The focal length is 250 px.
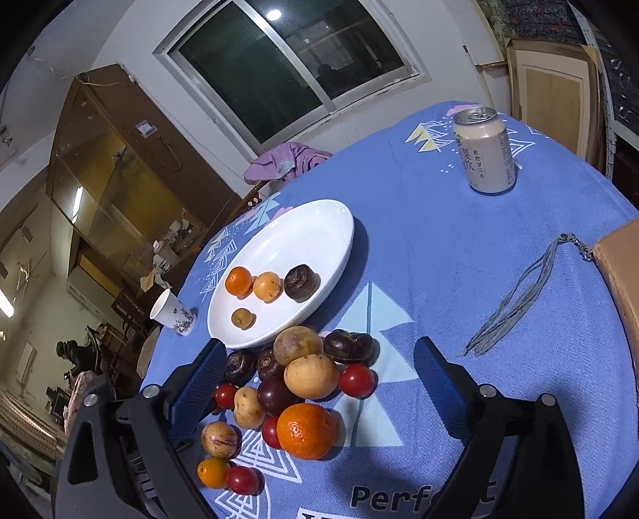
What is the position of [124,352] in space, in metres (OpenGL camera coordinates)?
(-2.934, -1.196, -2.642)

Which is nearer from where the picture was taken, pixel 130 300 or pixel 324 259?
pixel 324 259

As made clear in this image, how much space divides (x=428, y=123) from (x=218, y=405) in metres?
0.600

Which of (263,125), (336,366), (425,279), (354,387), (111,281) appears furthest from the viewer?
(111,281)

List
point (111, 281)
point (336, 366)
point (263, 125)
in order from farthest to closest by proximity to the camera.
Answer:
point (111, 281), point (263, 125), point (336, 366)

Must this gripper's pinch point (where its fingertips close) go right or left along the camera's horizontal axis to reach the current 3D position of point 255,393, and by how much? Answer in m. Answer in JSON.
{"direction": "left", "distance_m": 0.065}

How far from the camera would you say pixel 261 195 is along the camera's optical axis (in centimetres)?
151.3

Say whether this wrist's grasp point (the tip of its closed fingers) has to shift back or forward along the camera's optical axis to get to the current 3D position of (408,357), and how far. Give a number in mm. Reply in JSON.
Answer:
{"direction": "forward", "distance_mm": 51}

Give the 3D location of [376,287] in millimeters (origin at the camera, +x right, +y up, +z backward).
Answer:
(57, -15, -249)

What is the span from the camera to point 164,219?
1.441m

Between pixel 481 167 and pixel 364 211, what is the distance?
18.3 cm

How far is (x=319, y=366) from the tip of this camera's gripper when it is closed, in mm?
65

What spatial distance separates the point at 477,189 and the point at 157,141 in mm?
1488

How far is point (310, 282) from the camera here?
27.5cm

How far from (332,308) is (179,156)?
55.71 inches

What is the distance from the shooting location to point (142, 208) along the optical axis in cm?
129.4

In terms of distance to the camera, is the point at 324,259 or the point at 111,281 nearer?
the point at 324,259

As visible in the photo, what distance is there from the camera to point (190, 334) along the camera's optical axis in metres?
0.434

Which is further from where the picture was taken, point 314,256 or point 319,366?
point 314,256

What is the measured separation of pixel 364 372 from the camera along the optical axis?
17.4 cm

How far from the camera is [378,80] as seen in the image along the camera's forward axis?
1.046m

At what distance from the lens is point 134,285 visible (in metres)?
1.656

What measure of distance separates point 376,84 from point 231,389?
1.505 m

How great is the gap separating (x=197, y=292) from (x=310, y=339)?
45.0 centimetres

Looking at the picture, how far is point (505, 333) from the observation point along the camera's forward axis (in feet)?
0.459

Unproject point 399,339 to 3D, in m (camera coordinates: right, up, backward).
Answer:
(0.066, -0.057, -0.195)

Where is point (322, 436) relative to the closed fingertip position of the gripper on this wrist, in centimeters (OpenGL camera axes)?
(0.0, -8.0, -1.7)
